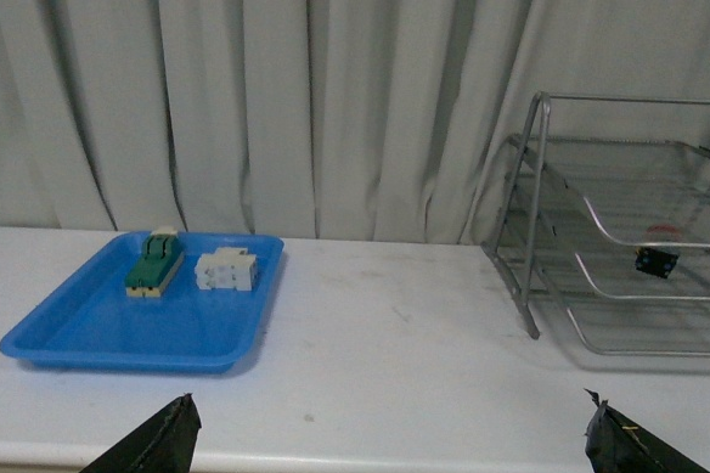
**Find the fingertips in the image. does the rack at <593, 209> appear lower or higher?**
higher

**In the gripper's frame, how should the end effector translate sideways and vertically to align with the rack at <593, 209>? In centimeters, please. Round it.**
23 cm to the right, 9 cm down

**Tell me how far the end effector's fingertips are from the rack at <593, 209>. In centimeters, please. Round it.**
44 cm

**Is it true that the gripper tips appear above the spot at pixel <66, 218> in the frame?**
no

